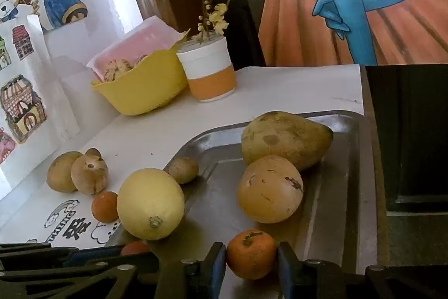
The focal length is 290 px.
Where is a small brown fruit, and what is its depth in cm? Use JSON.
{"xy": [88, 173], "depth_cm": 29.9}
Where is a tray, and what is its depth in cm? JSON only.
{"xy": [332, 227], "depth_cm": 18.2}
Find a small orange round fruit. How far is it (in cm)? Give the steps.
Location: (251, 252)
Edge pixels: (251, 229), (251, 279)
Size in pixels = 279 - 229 = 50 px
Actual size ~ 2.6 cm
Distance from the camera = focal length * actual size / size in pixels = 290 * 2.6 / 50 = 15.1 cm
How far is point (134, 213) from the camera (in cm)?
20.1
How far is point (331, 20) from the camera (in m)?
0.63
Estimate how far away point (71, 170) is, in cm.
30.4
